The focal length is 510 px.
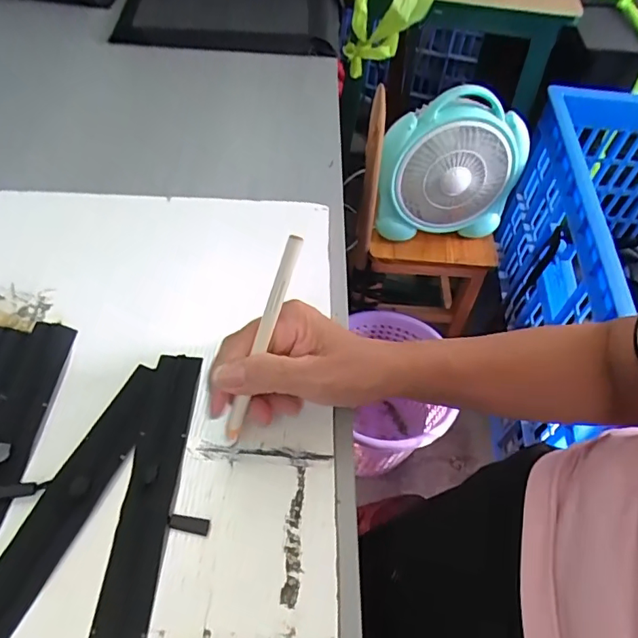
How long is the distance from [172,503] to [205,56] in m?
0.550

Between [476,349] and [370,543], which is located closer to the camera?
[476,349]

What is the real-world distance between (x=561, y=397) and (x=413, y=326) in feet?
2.001

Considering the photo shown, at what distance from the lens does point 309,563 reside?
0.308 metres

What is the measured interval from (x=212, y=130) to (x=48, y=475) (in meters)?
0.577

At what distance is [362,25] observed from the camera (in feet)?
2.618

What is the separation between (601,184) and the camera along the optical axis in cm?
104.9

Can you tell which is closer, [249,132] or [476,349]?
[476,349]

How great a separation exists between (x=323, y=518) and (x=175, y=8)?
95.2 cm

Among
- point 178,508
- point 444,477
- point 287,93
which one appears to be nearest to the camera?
point 178,508

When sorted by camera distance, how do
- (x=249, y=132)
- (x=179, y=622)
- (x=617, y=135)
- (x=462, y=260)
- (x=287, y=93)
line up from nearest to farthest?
(x=179, y=622) < (x=287, y=93) < (x=249, y=132) < (x=462, y=260) < (x=617, y=135)

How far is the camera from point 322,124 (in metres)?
0.685

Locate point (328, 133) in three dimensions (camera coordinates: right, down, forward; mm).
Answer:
(13, -252, 695)

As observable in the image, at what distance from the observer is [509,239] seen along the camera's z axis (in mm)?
1084

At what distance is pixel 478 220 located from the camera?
87.4 centimetres

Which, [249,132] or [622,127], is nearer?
[249,132]

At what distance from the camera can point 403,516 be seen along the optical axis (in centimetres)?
53.9

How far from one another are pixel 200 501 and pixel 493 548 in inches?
12.71

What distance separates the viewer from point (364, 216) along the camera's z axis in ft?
2.910

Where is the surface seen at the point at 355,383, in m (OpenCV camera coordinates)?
(0.023, 0.041, 0.325)

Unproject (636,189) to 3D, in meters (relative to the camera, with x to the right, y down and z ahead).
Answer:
(0.648, -0.265, 1.046)

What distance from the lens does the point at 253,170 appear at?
2.659 feet

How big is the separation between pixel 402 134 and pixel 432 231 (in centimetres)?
19.9
